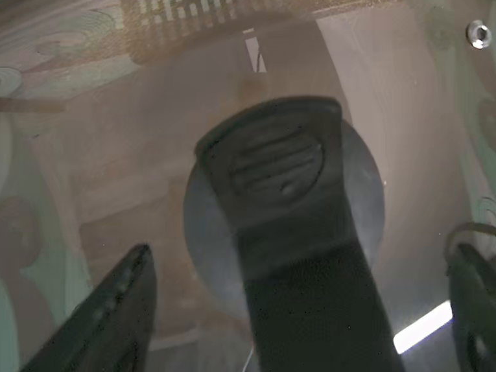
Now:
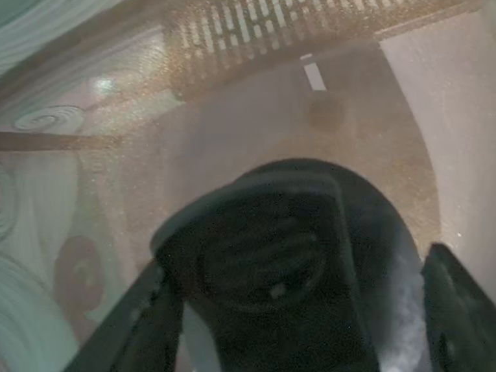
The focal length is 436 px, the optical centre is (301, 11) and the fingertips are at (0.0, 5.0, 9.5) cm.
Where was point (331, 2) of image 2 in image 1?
out of view
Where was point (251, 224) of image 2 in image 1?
[275, 133]
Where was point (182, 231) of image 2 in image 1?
[223, 135]
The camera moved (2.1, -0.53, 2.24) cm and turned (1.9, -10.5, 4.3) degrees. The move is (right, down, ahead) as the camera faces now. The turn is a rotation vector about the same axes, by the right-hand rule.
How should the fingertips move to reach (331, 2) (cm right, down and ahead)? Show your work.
In image 1: out of view, so can't triangulate
Depth: about 22.8 cm
Right of the camera = (x - centre x) * depth / focal length = (331 - 301) * 22.8 / 436 = 1.6 cm
Down from the camera = (y - centre y) * depth / focal length = (2 - 11) * 22.8 / 436 = -0.5 cm
From the fingertips = (right, down, depth) - fingertips = (1.6, -0.5, 22.8) - (0.0, 5.0, 9.5) = (1.6, -5.5, 13.3) cm
Between the fingers? no
